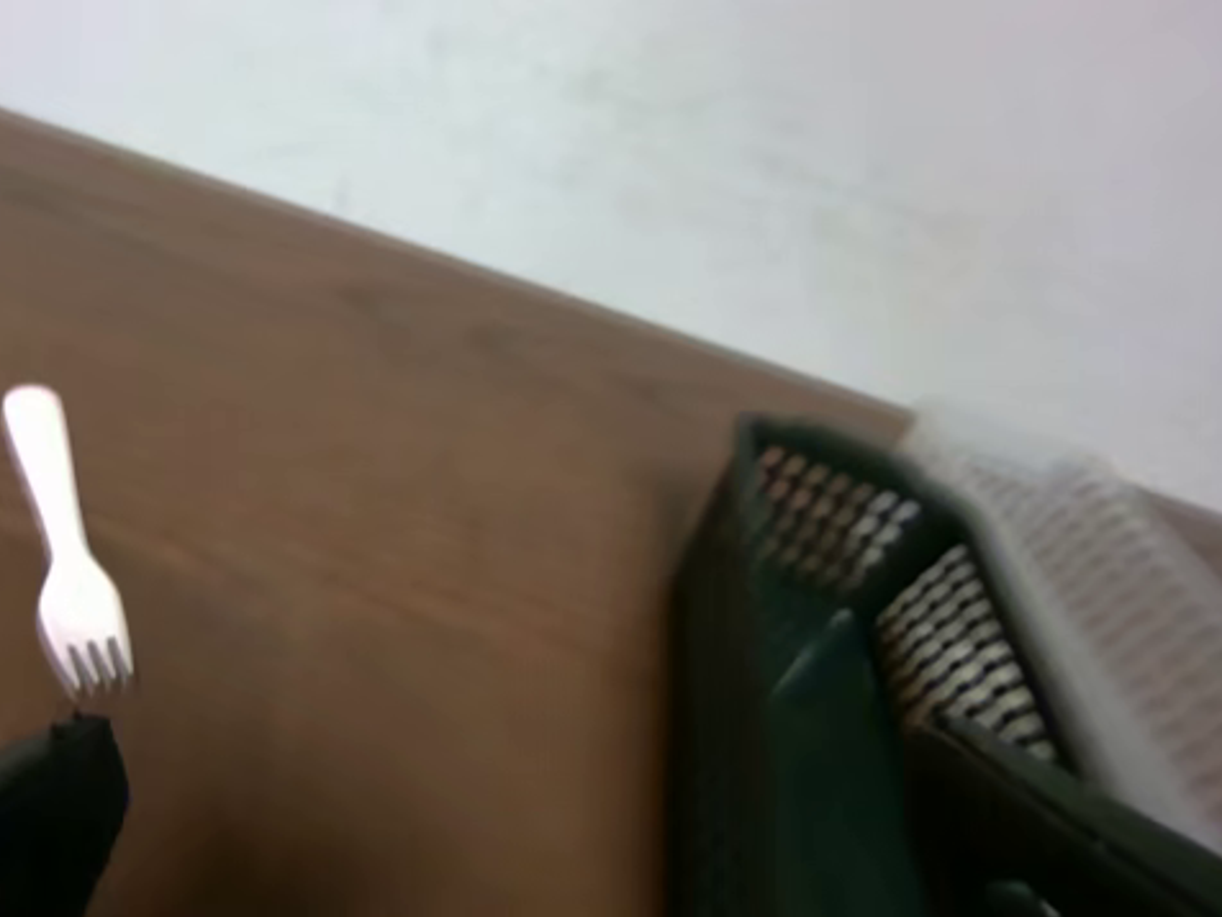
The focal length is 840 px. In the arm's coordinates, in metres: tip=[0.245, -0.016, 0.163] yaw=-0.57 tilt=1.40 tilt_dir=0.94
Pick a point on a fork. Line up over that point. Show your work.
Fork: pixel (78, 604)
Spot straight below the gripper: below the picture
Gap right in the picture ≈ -0.094 m
Gap up in the picture ≈ 0.146 m
Picture right, in the arm's axes = (cos(yaw), sin(yaw)) = (cos(-0.57), sin(-0.57)) = (0.842, -0.540)
Picture up, in the arm's axes = (-sin(yaw), cos(yaw)) = (0.540, 0.842)
Move = gap right · picture right + gap up · picture up = -0.094 · (0.842, -0.540) + 0.146 · (0.540, 0.842) = (0.000, 0.174) m
Target = tip + move = (0.245, -0.016) + (0.000, 0.174) = (0.245, 0.158) m
Distance to move = √(0.000² + 0.174²) = 0.174 m
Lined up to begin with (within 0.02 m)? 0.174 ≥ 0.02, so no
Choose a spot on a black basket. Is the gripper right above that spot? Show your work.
Black basket: pixel (838, 607)
Spot straight below the gripper: below the picture
Gap right in the picture ≈ 0.243 m
Gap up in the picture ≈ 0.242 m
Picture right, in the arm's axes = (cos(yaw), sin(yaw)) = (cos(-0.57), sin(-0.57)) = (0.842, -0.540)
Picture up, in the arm's axes = (-sin(yaw), cos(yaw)) = (0.540, 0.842)
Move = gap right · picture right + gap up · picture up = 0.243 · (0.842, -0.540) + 0.242 · (0.540, 0.842) = (0.335, 0.073) m
Target = tip + move = (0.245, -0.016) + (0.335, 0.073) = (0.580, 0.057) m
Distance to move = √(0.335² + 0.073²) = 0.343 m
Lined up (within 0.02 m)? 0.343 ≥ 0.02, so no
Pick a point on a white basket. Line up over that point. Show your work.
White basket: pixel (1187, 692)
Spot straight below the gripper: below the picture
Gap right in the picture ≈ 0.361 m
Gap up in the picture ≈ 0.177 m
Picture right, in the arm's axes = (cos(yaw), sin(yaw)) = (cos(-0.57), sin(-0.57)) = (0.842, -0.540)
Picture up, in the arm's axes = (-sin(yaw), cos(yaw)) = (0.540, 0.842)
Move = gap right · picture right + gap up · picture up = 0.361 · (0.842, -0.540) + 0.177 · (0.540, 0.842) = (0.400, -0.046) m
Target = tip + move = (0.245, -0.016) + (0.400, -0.046) = (0.645, -0.062) m
Distance to move = √(0.400² + (-0.046)²) = 0.403 m
Lined up to begin with (within 0.02 m)? 0.403 ≥ 0.02, so no
